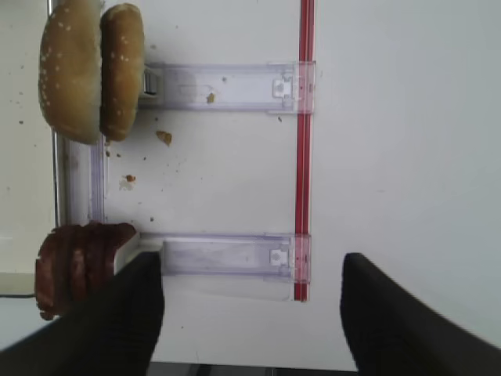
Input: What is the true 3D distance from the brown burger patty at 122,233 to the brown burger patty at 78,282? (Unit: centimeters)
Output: About 4.1 centimeters apart.
